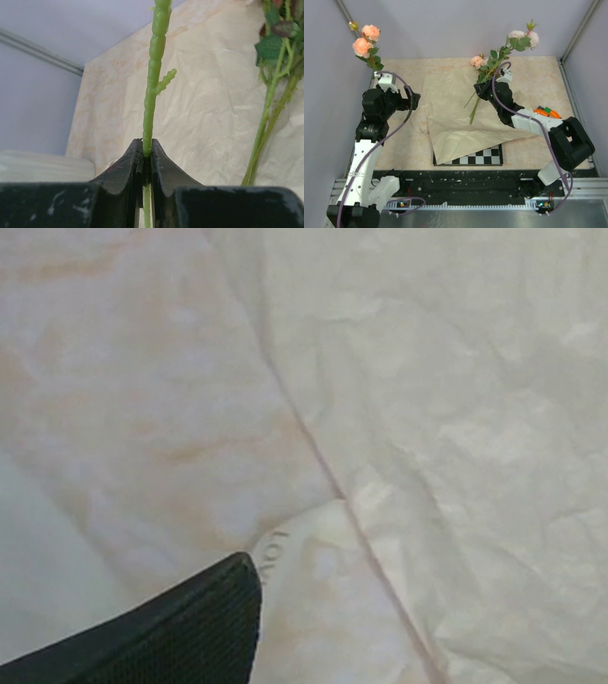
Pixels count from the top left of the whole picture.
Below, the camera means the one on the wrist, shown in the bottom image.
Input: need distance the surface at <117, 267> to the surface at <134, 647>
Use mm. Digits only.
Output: 414
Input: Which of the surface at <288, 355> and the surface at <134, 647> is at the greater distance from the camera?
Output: surface at <288, 355>
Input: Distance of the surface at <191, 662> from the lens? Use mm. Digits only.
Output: 121
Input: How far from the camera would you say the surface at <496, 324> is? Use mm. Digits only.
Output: 469
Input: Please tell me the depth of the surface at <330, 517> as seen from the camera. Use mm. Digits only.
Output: 426
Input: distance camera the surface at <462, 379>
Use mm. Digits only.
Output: 456
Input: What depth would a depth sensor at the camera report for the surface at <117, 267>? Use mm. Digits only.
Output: 490
